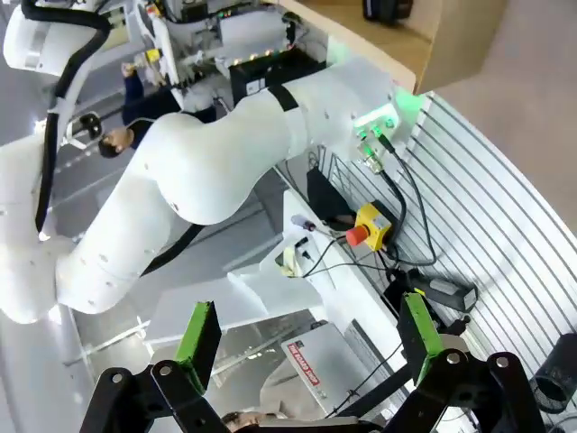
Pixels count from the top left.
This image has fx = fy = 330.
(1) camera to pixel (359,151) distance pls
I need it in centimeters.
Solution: 55.7 centimeters.
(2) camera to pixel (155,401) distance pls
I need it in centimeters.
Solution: 8.9 centimeters.
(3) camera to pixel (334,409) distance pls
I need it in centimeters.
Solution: 80.5 centimeters.
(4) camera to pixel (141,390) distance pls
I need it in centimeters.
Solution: 9.0 centimeters.
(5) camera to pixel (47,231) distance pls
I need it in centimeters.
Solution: 295.5 centimeters.
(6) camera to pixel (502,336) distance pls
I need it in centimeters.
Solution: 50.6 centimeters.
